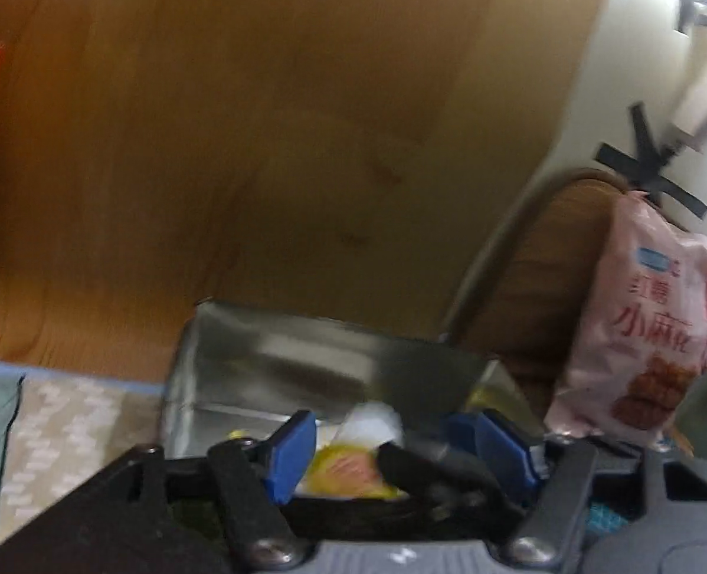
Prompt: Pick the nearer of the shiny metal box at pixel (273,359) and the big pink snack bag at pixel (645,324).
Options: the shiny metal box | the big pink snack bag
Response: the shiny metal box

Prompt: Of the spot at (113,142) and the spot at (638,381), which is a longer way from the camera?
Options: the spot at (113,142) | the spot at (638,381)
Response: the spot at (638,381)

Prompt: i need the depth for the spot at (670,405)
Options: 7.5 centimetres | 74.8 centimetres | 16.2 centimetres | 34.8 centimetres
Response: 34.8 centimetres

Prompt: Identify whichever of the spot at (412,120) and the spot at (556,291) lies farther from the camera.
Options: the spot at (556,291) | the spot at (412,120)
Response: the spot at (556,291)

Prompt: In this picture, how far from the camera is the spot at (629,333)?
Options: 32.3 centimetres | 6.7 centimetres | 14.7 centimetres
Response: 32.3 centimetres

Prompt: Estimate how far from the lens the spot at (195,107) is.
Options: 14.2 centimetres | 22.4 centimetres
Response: 22.4 centimetres

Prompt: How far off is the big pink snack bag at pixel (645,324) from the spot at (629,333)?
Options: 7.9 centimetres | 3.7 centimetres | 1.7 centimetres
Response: 1.7 centimetres

